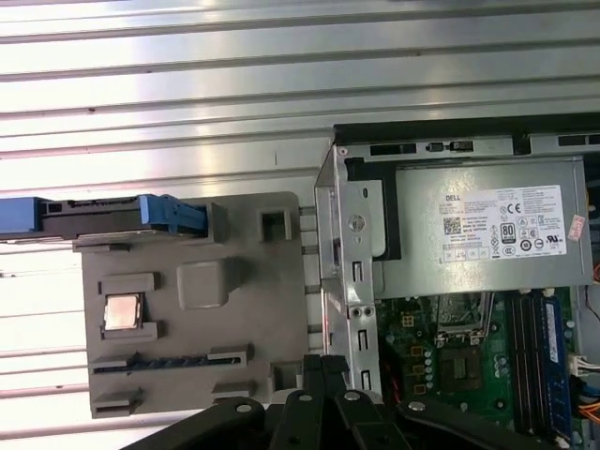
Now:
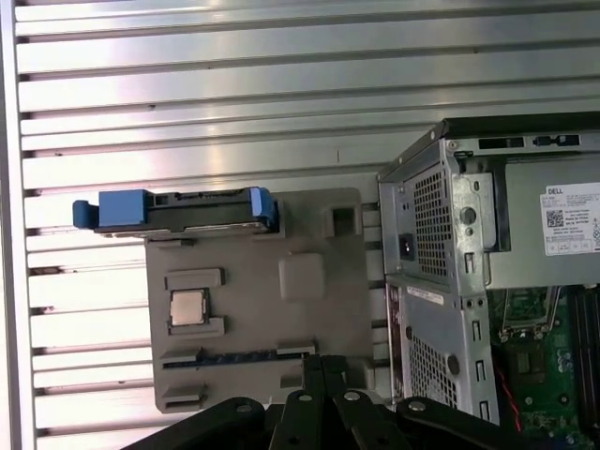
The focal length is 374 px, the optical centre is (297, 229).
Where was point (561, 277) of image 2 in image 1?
[458, 285]
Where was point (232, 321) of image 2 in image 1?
[168, 325]
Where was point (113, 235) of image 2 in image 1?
[12, 242]
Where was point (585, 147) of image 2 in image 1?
[478, 153]
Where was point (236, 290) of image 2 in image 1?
[172, 294]
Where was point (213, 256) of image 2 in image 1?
[148, 260]
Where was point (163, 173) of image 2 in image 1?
[102, 178]
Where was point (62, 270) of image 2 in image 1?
[1, 274]
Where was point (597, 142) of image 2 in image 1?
[492, 149]
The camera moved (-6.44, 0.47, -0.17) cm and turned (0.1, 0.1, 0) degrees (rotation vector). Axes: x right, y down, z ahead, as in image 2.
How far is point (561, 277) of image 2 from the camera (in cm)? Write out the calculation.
Match in image 1: (458, 285)
Lens distortion: small
With the camera's turn undone = (458, 285) rotated by (-0.1, -0.1, 0) degrees = (457, 286)
Shift in x = 457 - 561 = -104 px
Pixels from centre = 457 - 297 = 160 px
Depth = (focal length * move right - pixels from centre * move ahead) / shift = (374 * (-6.44) - 160 * (-0.17)) / (-104) = (-2408.56 - (-27.2)) / (-104) = -2381.36 / (-104) = 22.9 cm
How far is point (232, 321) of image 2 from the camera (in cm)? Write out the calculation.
Match in image 1: (168, 325)
Lens distortion: small
With the camera's turn undone = (168, 325) rotated by (-0.1, -0.1, 0) degrees = (167, 326)
Shift in x = 167 - 232 = -65 px
Pixels from centre = 167 - 297 = -130 px
Depth = (focal length * move right - pixels from centre * move ahead) / shift = (374 * (-6.44) - (-130) * (-0.17)) / (-65) = (-2408.56 - 22.1) / (-65) = -2430.66 / (-65) = 37.4 cm
